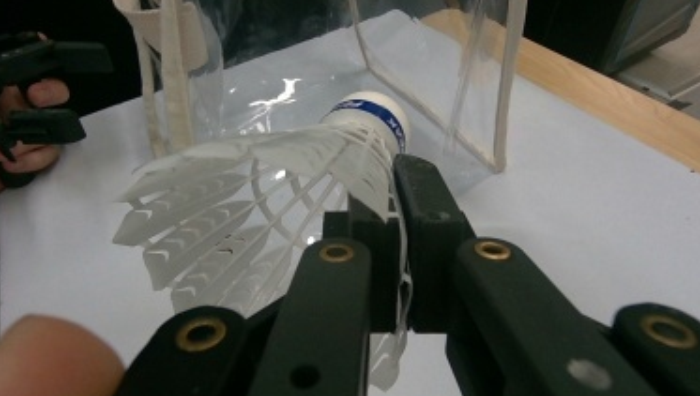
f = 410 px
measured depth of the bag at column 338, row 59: 19 in
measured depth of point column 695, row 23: 72 in
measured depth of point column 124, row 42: 20 in
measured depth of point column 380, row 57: 18 in
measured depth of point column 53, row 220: 13 in
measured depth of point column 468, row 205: 12 in
